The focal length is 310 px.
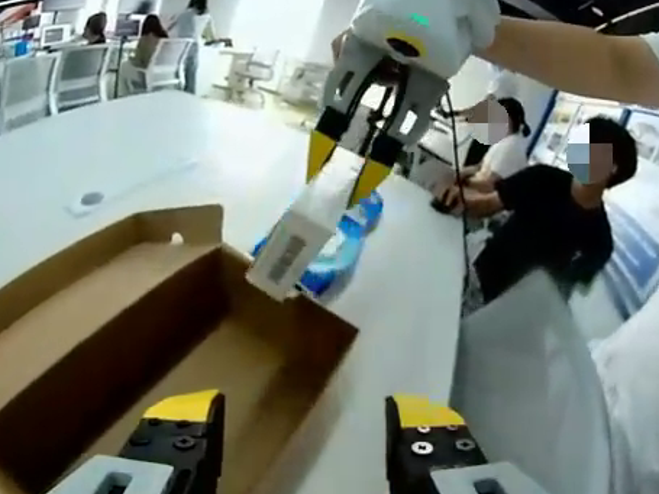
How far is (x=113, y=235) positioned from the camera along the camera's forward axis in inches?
12.22

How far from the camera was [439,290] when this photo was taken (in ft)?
1.639

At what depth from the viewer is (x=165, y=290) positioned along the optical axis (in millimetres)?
232

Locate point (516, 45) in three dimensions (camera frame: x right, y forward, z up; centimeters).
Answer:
(17.4, 19.5, 18.2)

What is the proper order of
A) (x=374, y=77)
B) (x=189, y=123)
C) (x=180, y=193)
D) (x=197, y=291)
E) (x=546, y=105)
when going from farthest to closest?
1. (x=546, y=105)
2. (x=189, y=123)
3. (x=180, y=193)
4. (x=197, y=291)
5. (x=374, y=77)

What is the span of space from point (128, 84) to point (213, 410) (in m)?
3.349

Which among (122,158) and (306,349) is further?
(122,158)

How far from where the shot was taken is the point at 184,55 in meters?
2.375

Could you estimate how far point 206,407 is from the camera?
0.083m

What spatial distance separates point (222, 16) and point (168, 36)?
9.174 feet

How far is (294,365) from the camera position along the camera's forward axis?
0.988 feet

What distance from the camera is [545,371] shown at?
273 millimetres

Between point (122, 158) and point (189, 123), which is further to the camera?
point (189, 123)

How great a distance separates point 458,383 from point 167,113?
0.984 meters

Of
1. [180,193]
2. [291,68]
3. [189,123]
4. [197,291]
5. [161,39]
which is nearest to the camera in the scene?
[197,291]

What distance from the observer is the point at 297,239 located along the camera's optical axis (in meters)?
0.166

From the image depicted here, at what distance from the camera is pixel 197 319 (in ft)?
0.952

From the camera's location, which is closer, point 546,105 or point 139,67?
point 139,67

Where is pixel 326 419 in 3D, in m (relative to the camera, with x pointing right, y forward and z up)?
(0.000, 0.267, -0.168)

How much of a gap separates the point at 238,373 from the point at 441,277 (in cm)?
39.8

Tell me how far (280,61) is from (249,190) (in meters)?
4.691

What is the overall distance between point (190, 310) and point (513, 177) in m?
1.168

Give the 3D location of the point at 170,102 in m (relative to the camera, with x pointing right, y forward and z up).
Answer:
(-0.542, 0.874, 0.510)
